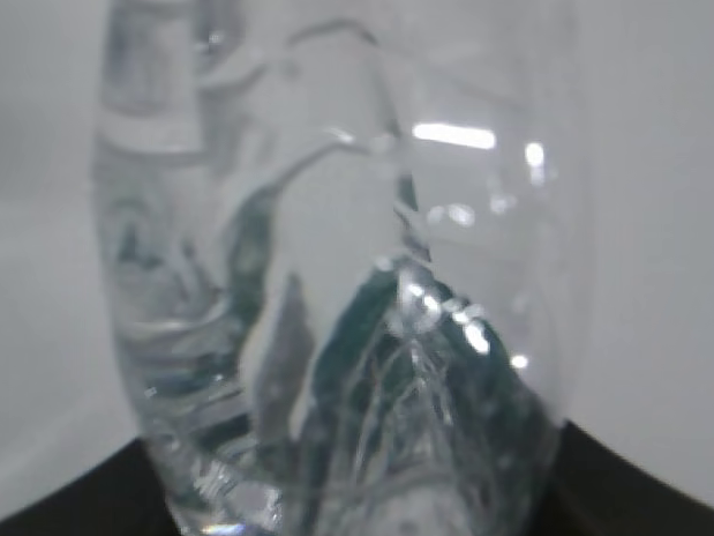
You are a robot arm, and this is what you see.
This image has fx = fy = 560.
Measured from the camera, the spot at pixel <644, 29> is 41 cm away.
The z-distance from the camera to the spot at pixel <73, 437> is 19 cm.
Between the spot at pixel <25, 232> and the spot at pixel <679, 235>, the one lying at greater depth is the spot at pixel <679, 235>.
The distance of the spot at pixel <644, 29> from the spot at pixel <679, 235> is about 15 cm.
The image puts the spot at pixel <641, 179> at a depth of 39 cm.
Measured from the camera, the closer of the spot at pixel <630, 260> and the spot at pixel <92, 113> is the spot at pixel <92, 113>.
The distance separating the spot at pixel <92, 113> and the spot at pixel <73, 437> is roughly 11 cm.
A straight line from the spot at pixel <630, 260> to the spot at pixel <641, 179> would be 6 cm long.
